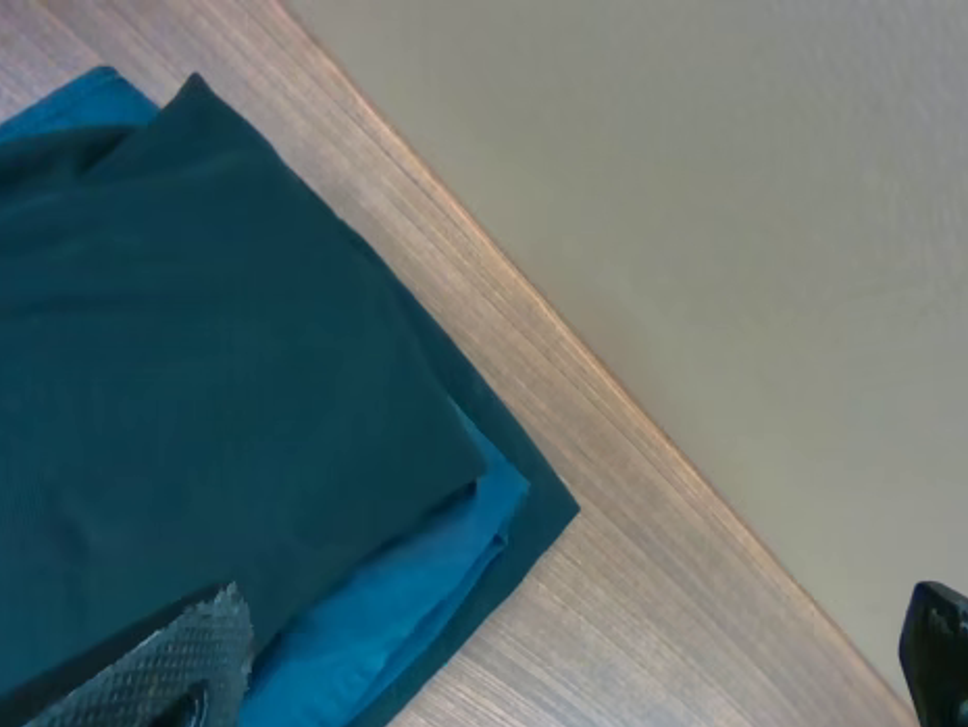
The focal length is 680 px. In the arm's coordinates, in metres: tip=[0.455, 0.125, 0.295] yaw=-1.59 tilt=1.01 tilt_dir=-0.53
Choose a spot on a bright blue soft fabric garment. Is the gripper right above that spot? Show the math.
Bright blue soft fabric garment: at (357, 638)
Going straight down, the gripper lands at: (261, 627)
Offset right in the picture ≈ 0.047 m
Offset up in the picture ≈ -0.002 m
Picture right, in the arm's axes = (cos(yaw), sin(yaw)) = (cos(-1.59), sin(-1.59)) = (-0.019, -1.000)
Picture up, in the arm's axes = (-sin(yaw), cos(yaw)) = (1.000, -0.019)
Move = offset right × picture right + offset up × picture up = 0.047 × (-0.019, -1.000) + (-0.002) × (1.000, -0.019) = (-0.003, -0.047) m
New position = tip + move = (0.455, 0.125) + (-0.003, -0.047) = (0.452, 0.078) m
Distance to move = √((-0.003)² + (-0.047)²) = 0.047 m
Lined up (within 0.02 m)? 0.047 ≥ 0.02, so no
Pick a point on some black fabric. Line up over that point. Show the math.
Black fabric: at (190, 430)
Going straight down, the gripper lands at: (261, 627)
Offset right in the picture ≈ -0.031 m
Offset up in the picture ≈ 0.059 m
Picture right, in the arm's axes = (cos(yaw), sin(yaw)) = (cos(-1.59), sin(-1.59)) = (-0.019, -1.000)
Picture up, in the arm's axes = (-sin(yaw), cos(yaw)) = (1.000, -0.019)
Move = offset right × picture right + offset up × picture up = -0.031 × (-0.019, -1.000) + 0.059 × (1.000, -0.019) = (0.060, 0.030) m
New position = tip + move = (0.455, 0.125) + (0.060, 0.030) = (0.515, 0.155) m
Distance to move = √(0.060² + 0.030²) = 0.067 m
Lined up before the move (within 0.02 m)? 0.067 ≥ 0.02, so no
